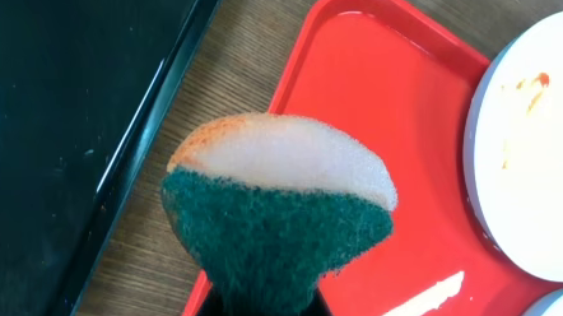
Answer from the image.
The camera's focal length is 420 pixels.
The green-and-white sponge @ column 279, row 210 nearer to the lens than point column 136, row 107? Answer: Yes
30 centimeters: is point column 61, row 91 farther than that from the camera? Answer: No
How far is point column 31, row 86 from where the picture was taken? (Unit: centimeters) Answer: Looks like 18.4 centimeters.
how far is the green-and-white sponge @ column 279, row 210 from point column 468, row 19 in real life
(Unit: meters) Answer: I get 0.287 meters.
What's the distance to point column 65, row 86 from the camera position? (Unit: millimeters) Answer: Maybe 189 millimeters.
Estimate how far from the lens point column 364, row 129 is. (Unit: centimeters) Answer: It's roughly 25.6 centimeters from the lens.
